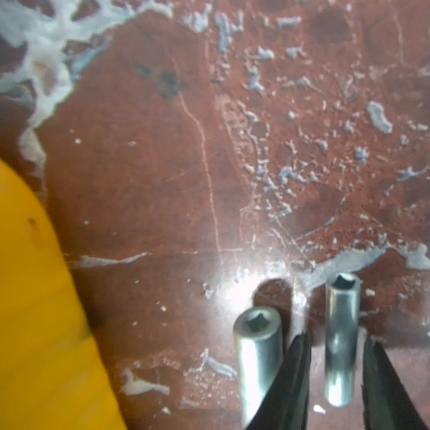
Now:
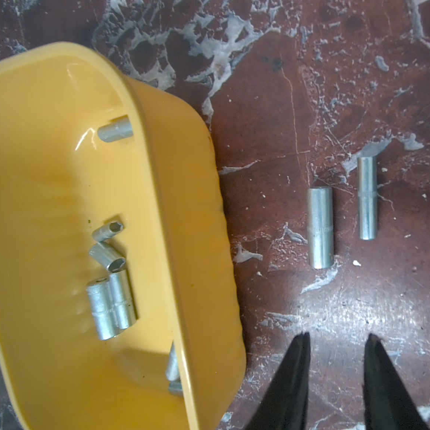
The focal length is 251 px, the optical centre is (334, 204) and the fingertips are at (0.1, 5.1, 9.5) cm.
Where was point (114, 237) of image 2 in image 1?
out of view
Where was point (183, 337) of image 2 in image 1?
out of view
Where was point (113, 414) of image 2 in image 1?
out of view
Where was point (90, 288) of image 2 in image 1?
out of view
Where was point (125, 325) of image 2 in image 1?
out of view
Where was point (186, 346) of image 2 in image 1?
out of view
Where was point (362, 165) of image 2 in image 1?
[337, 300]
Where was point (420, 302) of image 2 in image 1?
out of view
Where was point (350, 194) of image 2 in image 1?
[312, 320]
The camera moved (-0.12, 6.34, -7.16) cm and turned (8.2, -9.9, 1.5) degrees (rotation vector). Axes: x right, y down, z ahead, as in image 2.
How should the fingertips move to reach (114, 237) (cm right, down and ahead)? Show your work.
Same point in image 1: out of view, so can't triangulate
Estimated depth ≈ 21.7 cm
Right of the camera ≈ -19.1 cm
Down from the camera ≈ 2.7 cm
From the fingertips = (right, down, depth) − fingertips = (-19.1, 2.7, 21.7) − (0.1, 5.1, 9.5) = (-19.2, -2.4, 12.2) cm
Is that point where the fingertips would close? no
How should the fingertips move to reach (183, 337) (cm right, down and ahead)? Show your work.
Same point in image 1: out of view, so can't triangulate
Estimated depth ≈ 12.9 cm
Right of the camera ≈ -7.8 cm
Down from the camera ≈ 6.4 cm
From the fingertips = (right, down, depth) − fingertips = (-7.8, 6.4, 12.9) − (0.1, 5.1, 9.5) = (-7.9, 1.3, 3.4) cm
Is that point where the fingertips would close? no
